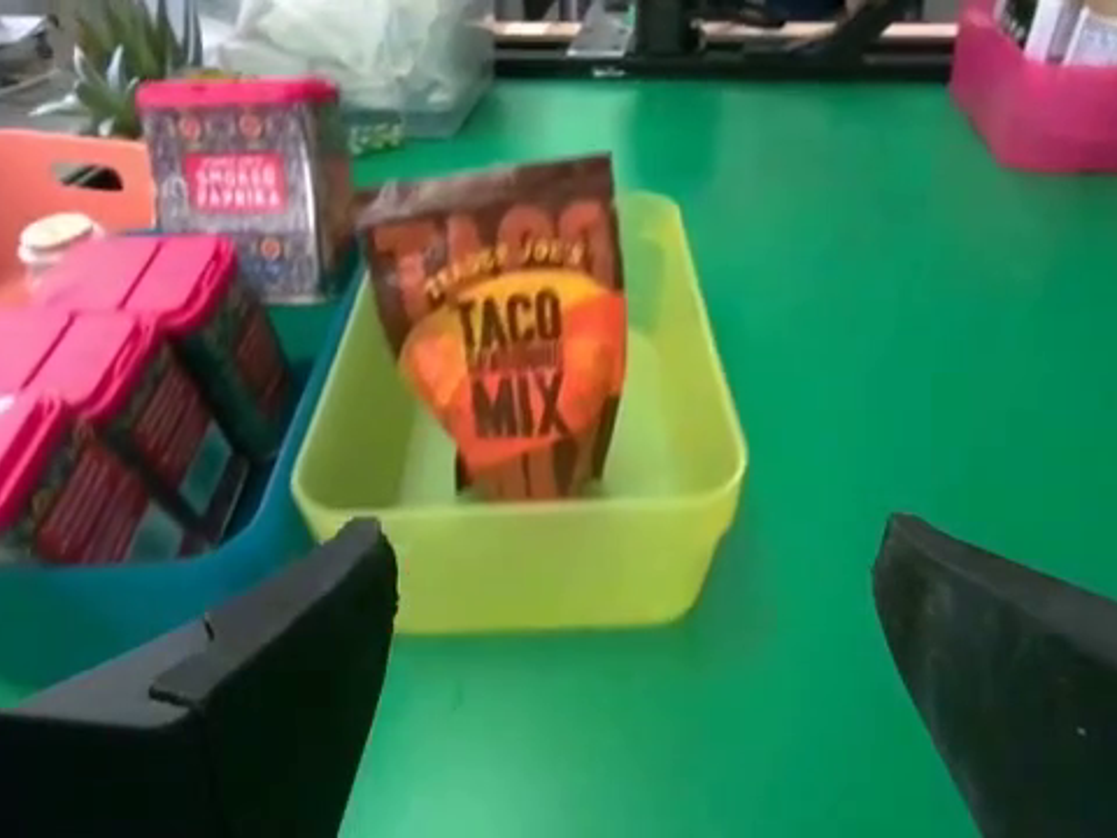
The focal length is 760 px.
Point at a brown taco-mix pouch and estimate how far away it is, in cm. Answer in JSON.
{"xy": [515, 329], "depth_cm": 24.5}
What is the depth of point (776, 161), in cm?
51.9
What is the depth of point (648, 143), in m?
0.549
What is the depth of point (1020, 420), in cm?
31.7
